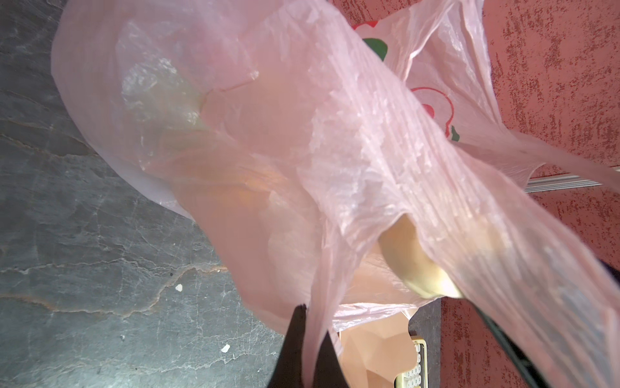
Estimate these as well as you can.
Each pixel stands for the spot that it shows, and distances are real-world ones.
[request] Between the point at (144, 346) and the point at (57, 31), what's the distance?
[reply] 0.242 m.
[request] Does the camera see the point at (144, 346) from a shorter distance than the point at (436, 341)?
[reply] Yes.
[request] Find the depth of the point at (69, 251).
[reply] 0.161 m.
